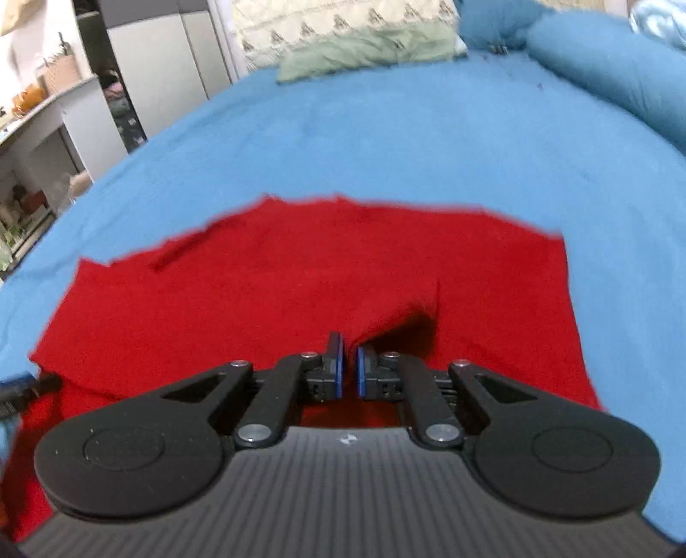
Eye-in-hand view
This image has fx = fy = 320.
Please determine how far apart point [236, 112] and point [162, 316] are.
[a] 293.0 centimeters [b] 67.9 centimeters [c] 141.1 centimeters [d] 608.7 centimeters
b

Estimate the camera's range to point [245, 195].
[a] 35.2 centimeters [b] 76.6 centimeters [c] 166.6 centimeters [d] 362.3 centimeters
a

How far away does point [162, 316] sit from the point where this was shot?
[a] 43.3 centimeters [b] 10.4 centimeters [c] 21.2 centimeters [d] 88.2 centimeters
c

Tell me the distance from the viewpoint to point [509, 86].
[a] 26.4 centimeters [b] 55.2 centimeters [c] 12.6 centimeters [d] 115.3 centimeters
b

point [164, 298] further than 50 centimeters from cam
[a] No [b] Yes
a

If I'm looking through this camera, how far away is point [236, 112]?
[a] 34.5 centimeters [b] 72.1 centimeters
b

